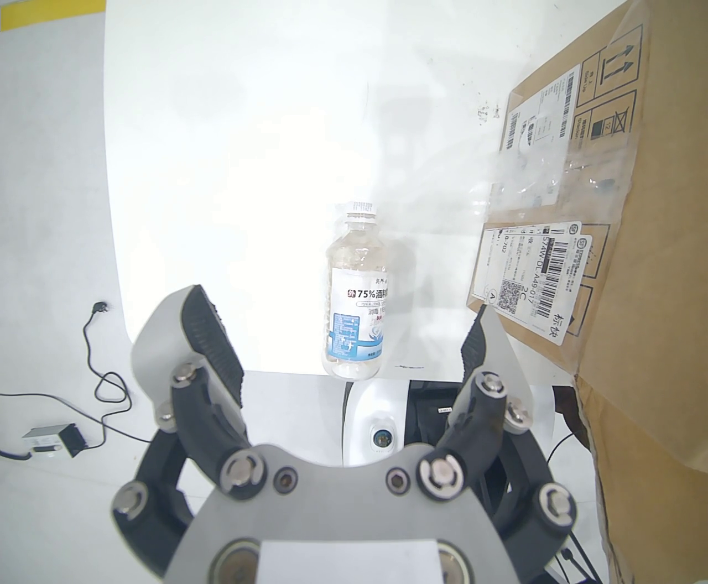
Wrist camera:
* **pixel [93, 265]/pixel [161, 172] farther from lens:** Pixel [93, 265].
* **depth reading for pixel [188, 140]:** 27.0 centimetres.
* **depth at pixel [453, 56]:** 25.3 centimetres.
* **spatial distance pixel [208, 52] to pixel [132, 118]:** 10.6 centimetres.
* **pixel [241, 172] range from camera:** 27.9 centimetres.
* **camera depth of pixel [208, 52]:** 25.0 centimetres.
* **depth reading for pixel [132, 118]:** 26.3 centimetres.
